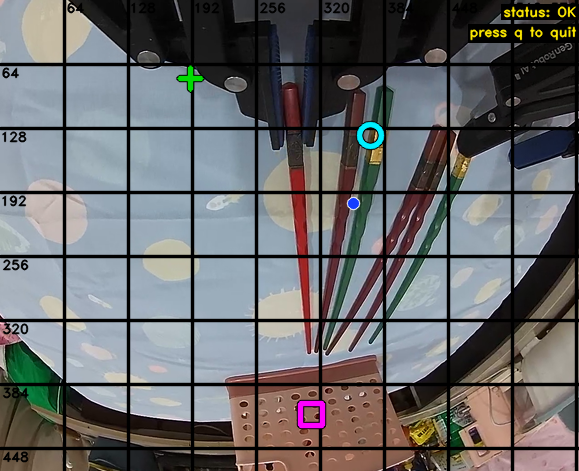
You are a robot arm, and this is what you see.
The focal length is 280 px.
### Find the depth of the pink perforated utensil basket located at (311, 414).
25.6 cm.

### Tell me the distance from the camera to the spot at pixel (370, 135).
12.9 cm.

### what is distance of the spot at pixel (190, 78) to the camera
9.9 cm.

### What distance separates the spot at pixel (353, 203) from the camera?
15.7 cm.

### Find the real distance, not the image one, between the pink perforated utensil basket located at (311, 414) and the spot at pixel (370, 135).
27.1 cm.

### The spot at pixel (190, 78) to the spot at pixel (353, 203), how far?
10.8 cm.

